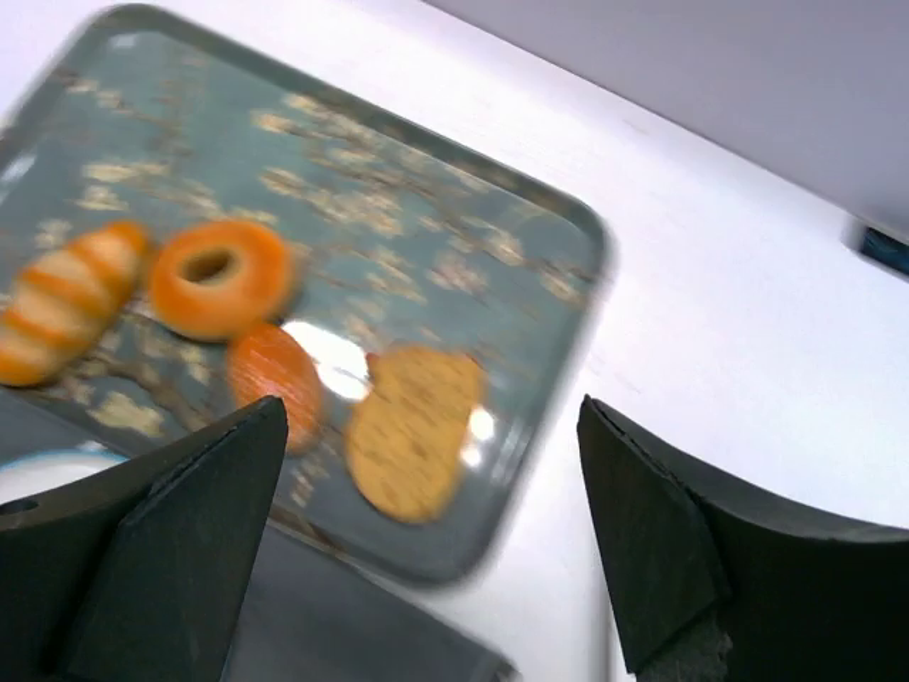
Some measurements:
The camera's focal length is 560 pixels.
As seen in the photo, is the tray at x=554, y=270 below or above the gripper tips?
above
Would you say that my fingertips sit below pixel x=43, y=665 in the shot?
no
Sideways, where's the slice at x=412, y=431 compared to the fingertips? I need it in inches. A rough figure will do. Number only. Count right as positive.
-1
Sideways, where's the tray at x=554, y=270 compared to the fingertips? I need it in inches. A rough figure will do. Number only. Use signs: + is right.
3
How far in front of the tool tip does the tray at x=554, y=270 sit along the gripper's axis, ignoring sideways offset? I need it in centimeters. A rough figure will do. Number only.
24
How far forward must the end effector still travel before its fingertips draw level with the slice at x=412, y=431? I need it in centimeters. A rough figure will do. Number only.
11
